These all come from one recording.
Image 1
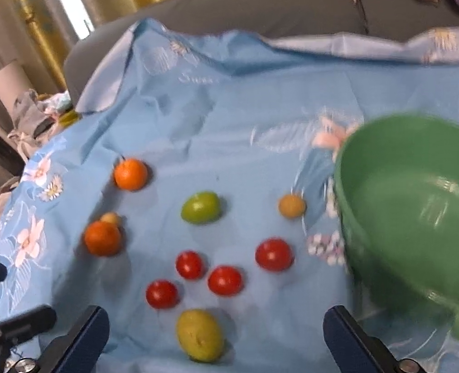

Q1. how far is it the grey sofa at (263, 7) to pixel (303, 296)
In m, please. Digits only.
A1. 0.563

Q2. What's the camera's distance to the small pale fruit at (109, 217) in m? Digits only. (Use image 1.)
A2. 0.313

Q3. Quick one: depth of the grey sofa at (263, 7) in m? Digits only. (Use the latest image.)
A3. 0.510

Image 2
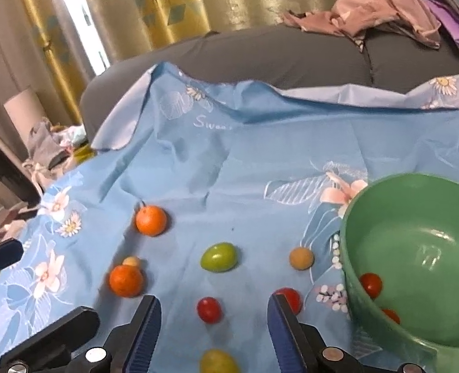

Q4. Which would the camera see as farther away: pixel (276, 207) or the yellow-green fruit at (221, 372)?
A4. pixel (276, 207)

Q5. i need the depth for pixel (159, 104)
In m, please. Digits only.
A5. 0.623

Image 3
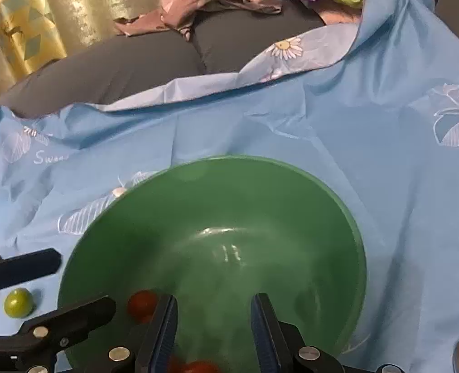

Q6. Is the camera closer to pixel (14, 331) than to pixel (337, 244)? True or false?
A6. false

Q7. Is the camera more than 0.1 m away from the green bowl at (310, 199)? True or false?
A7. true

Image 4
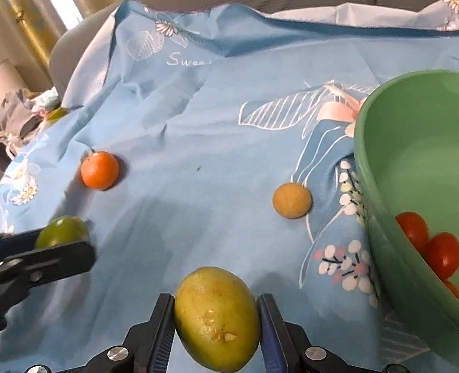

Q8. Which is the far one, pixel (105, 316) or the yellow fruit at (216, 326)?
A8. pixel (105, 316)

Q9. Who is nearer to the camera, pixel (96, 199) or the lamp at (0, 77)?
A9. pixel (96, 199)

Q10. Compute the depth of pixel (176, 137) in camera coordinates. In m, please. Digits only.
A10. 0.291

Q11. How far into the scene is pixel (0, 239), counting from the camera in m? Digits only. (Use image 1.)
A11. 0.377

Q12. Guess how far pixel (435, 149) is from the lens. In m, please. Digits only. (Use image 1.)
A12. 0.236

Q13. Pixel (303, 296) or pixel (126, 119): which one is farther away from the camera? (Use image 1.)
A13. pixel (126, 119)

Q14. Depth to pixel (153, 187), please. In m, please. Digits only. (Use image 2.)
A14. 0.480

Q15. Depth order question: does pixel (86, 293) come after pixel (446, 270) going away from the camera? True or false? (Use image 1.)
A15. true

